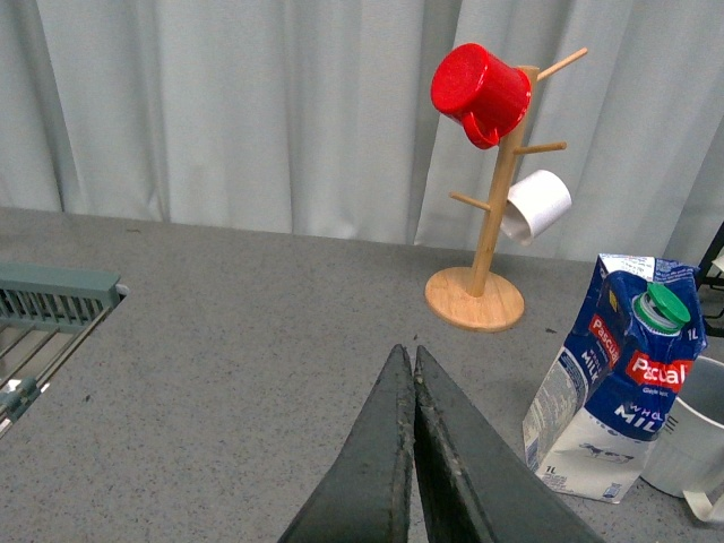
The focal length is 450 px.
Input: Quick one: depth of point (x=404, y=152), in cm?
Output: approximately 63.8 cm
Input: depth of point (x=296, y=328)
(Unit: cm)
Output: approximately 53.5 cm
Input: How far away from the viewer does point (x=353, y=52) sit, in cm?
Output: approximately 57.9 cm
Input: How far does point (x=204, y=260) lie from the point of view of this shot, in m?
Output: approximately 0.645 m
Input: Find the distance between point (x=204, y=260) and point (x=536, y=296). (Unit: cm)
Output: approximately 47.0 cm
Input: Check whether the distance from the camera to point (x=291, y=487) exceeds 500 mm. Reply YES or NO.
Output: NO
